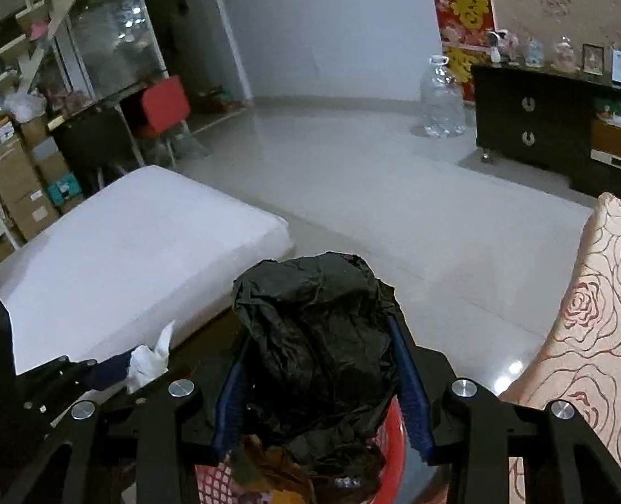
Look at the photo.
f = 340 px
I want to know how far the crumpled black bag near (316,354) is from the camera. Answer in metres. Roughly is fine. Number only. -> 0.1
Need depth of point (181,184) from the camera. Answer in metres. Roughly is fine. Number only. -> 0.8
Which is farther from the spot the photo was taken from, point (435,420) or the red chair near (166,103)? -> red chair near (166,103)
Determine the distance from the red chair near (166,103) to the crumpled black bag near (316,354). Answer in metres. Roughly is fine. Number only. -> 2.4
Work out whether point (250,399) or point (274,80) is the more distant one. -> point (274,80)
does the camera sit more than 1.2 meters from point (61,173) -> yes
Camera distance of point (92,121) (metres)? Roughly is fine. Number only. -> 1.8
